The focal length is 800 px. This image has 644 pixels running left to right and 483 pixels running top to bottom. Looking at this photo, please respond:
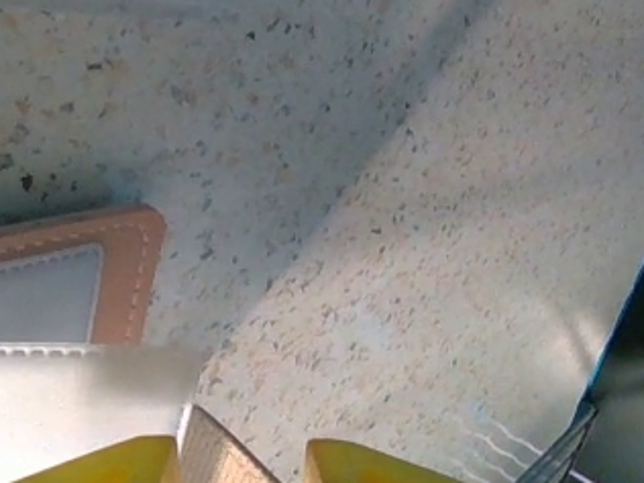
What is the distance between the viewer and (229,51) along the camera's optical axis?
130mm

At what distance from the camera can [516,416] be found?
1.457ft

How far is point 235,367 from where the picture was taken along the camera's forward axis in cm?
17.9

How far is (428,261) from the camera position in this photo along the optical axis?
0.244m

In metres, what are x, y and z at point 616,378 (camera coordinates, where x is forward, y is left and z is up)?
(0.624, -0.217, -0.100)

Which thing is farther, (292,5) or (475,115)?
(475,115)

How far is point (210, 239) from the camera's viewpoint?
0.490ft

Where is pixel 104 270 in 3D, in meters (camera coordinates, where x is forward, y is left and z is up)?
(0.116, 0.032, -0.004)

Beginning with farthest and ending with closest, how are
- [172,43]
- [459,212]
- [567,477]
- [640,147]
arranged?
[567,477]
[640,147]
[459,212]
[172,43]

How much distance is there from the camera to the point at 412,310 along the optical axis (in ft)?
0.822

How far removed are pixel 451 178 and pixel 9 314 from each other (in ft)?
0.491

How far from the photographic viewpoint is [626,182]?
41.0cm

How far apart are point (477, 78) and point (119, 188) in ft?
0.402

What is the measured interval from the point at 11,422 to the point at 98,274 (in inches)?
1.03

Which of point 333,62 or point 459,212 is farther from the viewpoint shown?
point 459,212

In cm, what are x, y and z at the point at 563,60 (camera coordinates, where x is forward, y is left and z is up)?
(26.2, -7.7, 5.9)

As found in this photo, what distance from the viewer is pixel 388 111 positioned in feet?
0.602

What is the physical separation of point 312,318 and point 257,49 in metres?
0.082

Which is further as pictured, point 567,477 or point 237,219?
point 567,477

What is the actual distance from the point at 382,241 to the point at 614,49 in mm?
146

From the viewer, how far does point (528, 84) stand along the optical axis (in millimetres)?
247

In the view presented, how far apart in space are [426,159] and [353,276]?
0.118 ft

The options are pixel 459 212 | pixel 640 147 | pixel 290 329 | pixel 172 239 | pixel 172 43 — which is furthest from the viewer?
pixel 640 147
